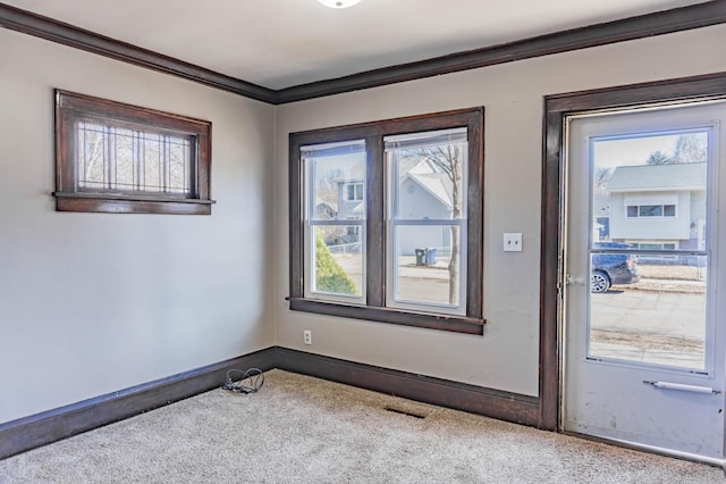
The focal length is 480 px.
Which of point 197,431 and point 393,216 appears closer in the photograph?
point 197,431

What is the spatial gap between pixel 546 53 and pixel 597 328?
173 cm

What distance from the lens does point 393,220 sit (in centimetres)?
372

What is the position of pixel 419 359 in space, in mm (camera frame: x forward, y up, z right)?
(3574, -867, 415)

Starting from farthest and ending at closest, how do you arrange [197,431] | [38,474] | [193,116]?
[193,116], [197,431], [38,474]

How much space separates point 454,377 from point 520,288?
2.63 feet

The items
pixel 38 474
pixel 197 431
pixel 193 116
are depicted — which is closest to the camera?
pixel 38 474

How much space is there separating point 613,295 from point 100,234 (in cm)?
319

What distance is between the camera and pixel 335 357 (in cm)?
400

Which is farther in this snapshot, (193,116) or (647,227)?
(193,116)

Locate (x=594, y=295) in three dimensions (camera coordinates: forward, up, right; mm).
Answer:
(2965, -330, 1421)

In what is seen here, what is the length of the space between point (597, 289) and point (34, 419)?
339cm

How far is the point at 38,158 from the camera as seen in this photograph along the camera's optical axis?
278 cm

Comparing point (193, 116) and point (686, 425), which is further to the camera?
point (193, 116)

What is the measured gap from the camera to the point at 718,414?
104 inches

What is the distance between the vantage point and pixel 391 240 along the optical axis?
3734 millimetres

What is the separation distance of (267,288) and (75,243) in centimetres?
168

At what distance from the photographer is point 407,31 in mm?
2912

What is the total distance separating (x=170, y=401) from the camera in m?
3.46

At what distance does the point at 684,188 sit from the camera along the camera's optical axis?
106 inches

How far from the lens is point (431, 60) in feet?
11.2

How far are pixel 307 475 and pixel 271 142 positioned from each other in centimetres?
280

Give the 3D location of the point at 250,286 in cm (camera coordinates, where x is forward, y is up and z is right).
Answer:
(414, -38, -97)
